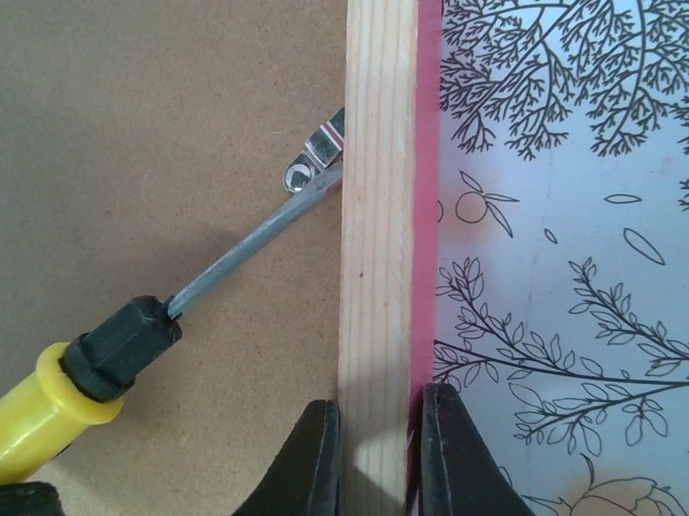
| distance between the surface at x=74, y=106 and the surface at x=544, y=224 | 12.9 centimeters. |
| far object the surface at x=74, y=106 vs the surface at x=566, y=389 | The surface at x=74, y=106. |
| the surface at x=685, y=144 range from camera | 8.3 centimeters. |
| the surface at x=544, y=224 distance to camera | 9.2 centimeters. |
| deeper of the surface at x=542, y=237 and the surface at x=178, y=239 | The surface at x=178, y=239. |
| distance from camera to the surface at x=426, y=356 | 9.3 centimeters. |
